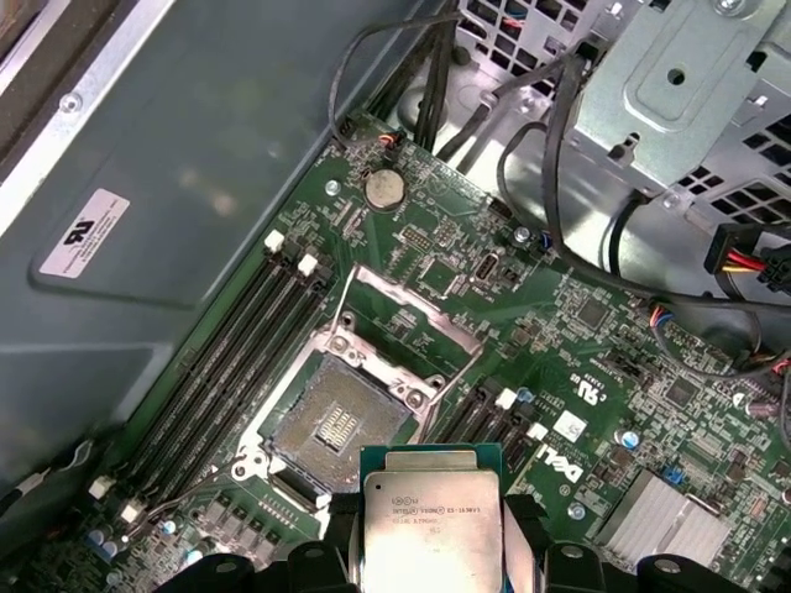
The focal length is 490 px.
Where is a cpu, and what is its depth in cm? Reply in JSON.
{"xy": [431, 520], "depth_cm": 15.0}
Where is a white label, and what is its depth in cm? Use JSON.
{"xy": [85, 234], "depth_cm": 14.6}
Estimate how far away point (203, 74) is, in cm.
14.7
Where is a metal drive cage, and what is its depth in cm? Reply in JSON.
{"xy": [692, 87], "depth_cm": 16.7}
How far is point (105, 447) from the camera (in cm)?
25.1
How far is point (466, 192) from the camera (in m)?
0.254
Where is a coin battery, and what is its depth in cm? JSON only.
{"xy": [386, 188], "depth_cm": 25.0}
